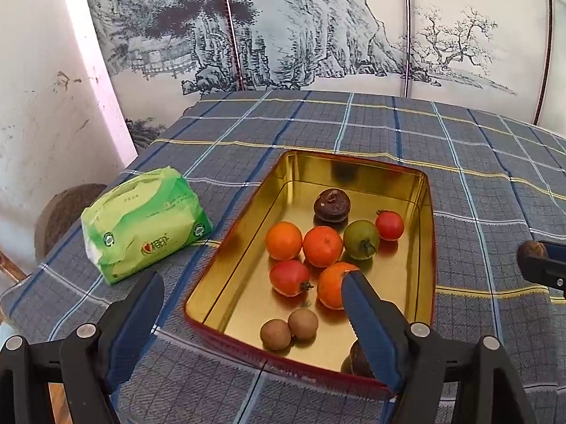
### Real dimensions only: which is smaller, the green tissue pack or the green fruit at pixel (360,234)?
the green fruit

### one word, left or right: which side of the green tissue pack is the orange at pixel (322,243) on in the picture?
right

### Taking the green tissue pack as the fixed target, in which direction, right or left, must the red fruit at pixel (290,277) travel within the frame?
left

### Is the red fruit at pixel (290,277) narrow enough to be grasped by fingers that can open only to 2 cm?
no

